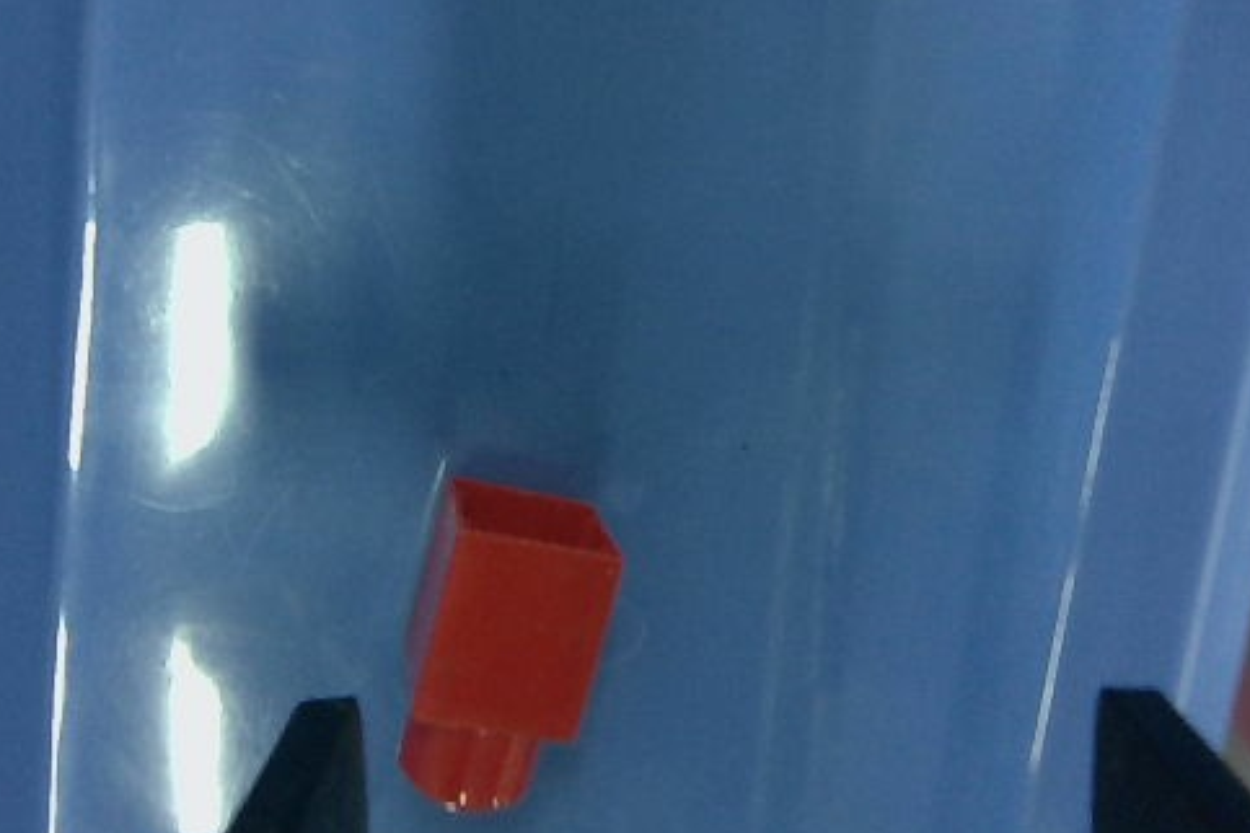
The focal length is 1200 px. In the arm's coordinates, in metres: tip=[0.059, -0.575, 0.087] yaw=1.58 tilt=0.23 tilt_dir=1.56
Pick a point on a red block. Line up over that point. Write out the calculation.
Red block: at (521, 583)
Spot straight below the gripper: (626, 574)
Gap right in the image ≈ -0.018 m
Gap up in the image ≈ 0.000 m
Image right, in the arm's axes = (cos(yaw), sin(yaw)) = (cos(1.58), sin(1.58)) = (-0.009, 1.000)
Image up, in the arm's axes = (-sin(yaw), cos(yaw)) = (-1.000, -0.009)
Move = gap right × image right + gap up × image up = -0.018 × (-0.009, 1.000) + 0.000 × (-1.000, -0.009) = (0.000, -0.018) m
Goal = tip + move = (0.059, -0.575) + (0.000, -0.018) = (0.059, -0.593) m
Length of the move = √(0.000² + (-0.018)²) = 0.018 m
Lined up to begin with (within 0.02 m)? 0.018 < 0.02, so yes
